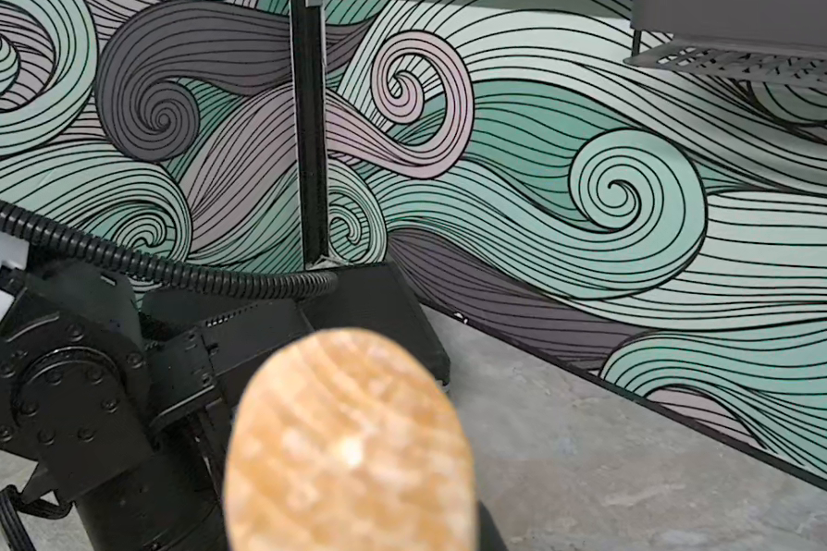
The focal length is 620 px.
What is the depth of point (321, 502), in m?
0.067
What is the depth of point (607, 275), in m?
0.672
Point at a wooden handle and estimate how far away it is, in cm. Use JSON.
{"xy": [349, 483], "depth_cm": 6.8}
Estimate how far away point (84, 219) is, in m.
0.696
